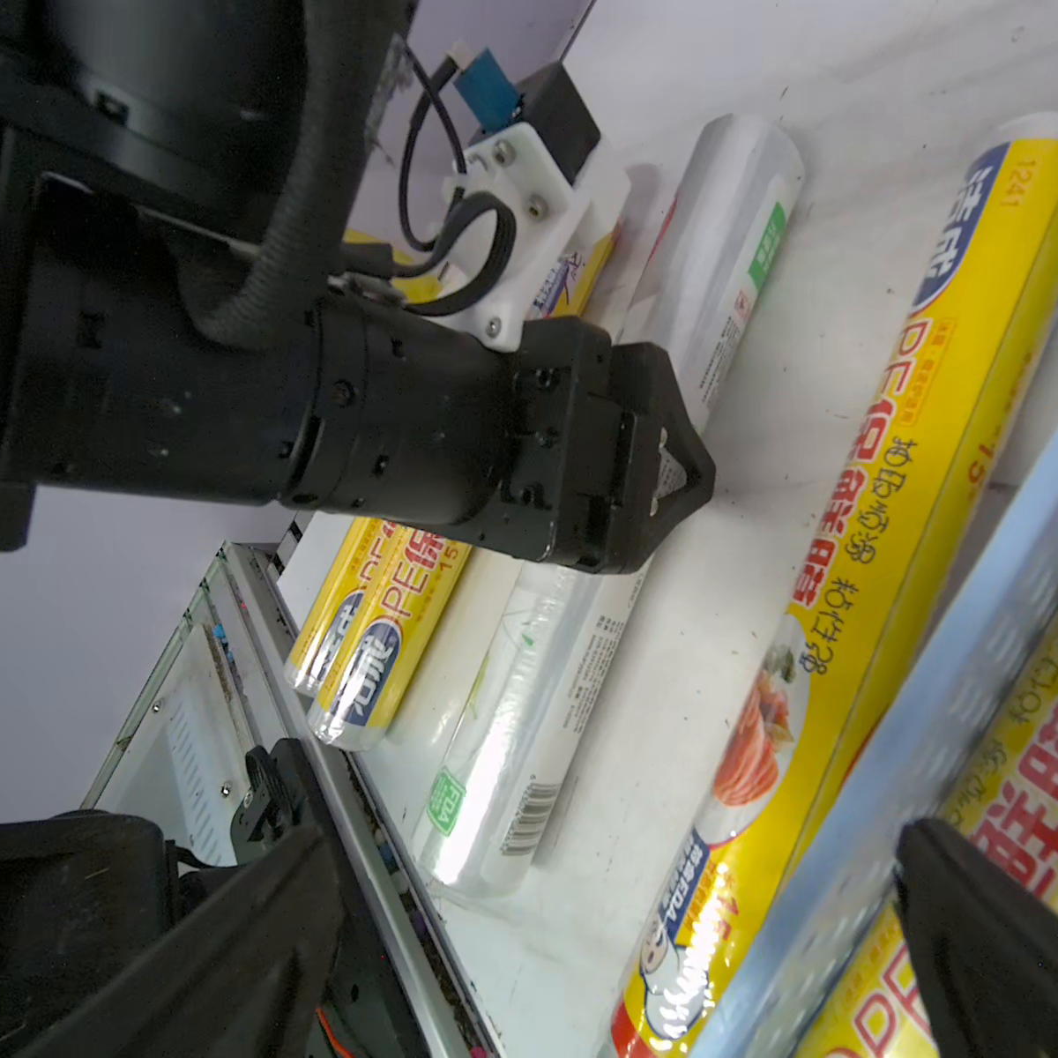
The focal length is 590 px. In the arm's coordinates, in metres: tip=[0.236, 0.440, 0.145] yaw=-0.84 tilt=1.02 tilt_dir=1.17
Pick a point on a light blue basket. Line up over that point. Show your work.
Light blue basket: pixel (806, 938)
Going straight down, the gripper lands at: (798, 834)
Offset right in the image ≈ 0.012 m
Offset up in the image ≈ -0.017 m
Image right, in the arm's axes = (cos(yaw), sin(yaw)) = (cos(-0.84), sin(-0.84)) = (0.667, -0.745)
Image up, in the arm's axes = (-sin(yaw), cos(yaw)) = (0.745, 0.667)
Move = offset right * image right + offset up * image up = 0.012 * (0.667, -0.745) + (-0.017) * (0.745, 0.667) = (-0.005, -0.020) m
Target = tip + move = (0.236, 0.440) + (-0.005, -0.020) = (0.231, 0.420) m
Distance to move = sqrt((-0.005)^2 + (-0.020)^2) = 0.021 m
Lined up before the move (within 0.02 m)? 0.021 >= 0.02, so no
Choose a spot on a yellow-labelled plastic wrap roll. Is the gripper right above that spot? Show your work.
Yellow-labelled plastic wrap roll: pixel (359, 696)
Going straight down, the gripper lands at: (798, 834)
Offset right in the image ≈ -0.220 m
Offset up in the image ≈ 0.051 m
Image right, in the arm's axes = (cos(yaw), sin(yaw)) = (cos(-0.84), sin(-0.84)) = (0.667, -0.745)
Image up, in the arm's axes = (-sin(yaw), cos(yaw)) = (0.745, 0.667)
Move = offset right * image right + offset up * image up = -0.220 * (0.667, -0.745) + 0.051 * (0.745, 0.667) = (-0.109, 0.198) m
Target = tip + move = (0.236, 0.440) + (-0.109, 0.198) = (0.127, 0.638) m
Distance to move = sqrt((-0.109)^2 + 0.198^2) = 0.226 m
Lined up (within 0.02 m)? 0.226 >= 0.02, so no
